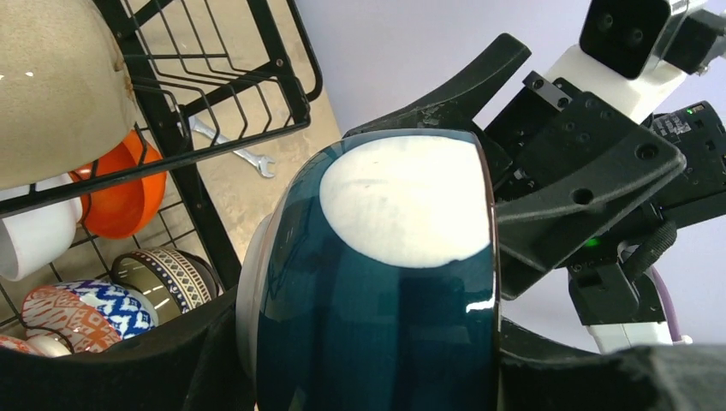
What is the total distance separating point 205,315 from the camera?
93mm

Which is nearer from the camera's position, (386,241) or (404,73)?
(386,241)

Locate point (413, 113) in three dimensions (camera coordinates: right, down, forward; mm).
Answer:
(24, -51, 196)

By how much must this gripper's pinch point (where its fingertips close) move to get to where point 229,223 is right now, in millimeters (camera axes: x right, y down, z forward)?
(-183, -5, 356)

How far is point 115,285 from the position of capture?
0.978 ft

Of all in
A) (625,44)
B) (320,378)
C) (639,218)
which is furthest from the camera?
(639,218)

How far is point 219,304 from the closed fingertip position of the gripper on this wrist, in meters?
0.058

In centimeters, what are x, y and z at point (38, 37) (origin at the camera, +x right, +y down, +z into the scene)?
(-10.3, -5.4, 11.4)

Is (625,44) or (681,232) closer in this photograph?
(625,44)

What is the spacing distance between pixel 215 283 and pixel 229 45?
0.381 meters

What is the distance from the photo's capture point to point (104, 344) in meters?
0.264

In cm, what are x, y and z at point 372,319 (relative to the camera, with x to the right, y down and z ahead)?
(0.1, 2.1, 7.0)

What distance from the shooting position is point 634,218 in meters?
0.248

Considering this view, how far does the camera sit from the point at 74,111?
125 millimetres

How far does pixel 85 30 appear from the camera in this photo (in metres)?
0.129

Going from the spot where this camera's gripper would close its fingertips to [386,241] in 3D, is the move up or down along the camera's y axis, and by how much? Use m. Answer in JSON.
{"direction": "up", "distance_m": 0.018}

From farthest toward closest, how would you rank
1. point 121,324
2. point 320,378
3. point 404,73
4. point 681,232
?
point 404,73, point 681,232, point 121,324, point 320,378

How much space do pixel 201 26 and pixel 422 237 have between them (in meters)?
0.578

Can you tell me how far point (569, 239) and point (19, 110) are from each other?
0.213 metres

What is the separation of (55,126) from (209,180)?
384 millimetres

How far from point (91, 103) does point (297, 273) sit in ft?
0.371

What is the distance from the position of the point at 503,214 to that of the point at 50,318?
1.082 ft

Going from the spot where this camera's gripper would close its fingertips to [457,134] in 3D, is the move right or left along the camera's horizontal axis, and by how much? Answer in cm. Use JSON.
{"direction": "right", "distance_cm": 3.1}

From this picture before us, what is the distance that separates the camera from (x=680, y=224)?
24.1 cm

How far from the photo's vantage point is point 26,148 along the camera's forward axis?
11.6 centimetres

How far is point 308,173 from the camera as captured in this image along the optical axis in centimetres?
9.1

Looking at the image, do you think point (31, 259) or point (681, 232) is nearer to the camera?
point (31, 259)
